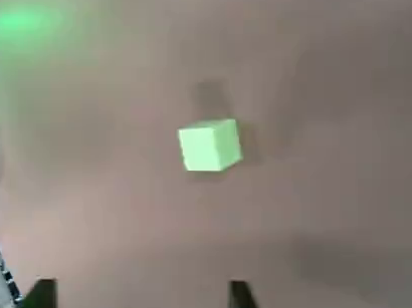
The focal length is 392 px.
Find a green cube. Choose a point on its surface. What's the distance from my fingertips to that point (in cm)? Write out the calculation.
Where the fingertips would meet: at (143, 294), depth: about 15.6 cm
Green cube: at (210, 144), depth: about 17.4 cm
Forward = object depth - fingertip depth = 17.4 - 15.6 = 1.8 cm
Right of the fingertips: about 2.9 cm
Down from the fingertips: about -6.1 cm
Distance = sqrt(forward^2 + right^2 + down^2) = sqrt(1.8^2 + 2.9^2 + (-6.1)^2) = 7.0 cm
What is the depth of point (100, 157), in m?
0.265
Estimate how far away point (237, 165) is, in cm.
19.0
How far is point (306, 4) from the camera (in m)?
0.145
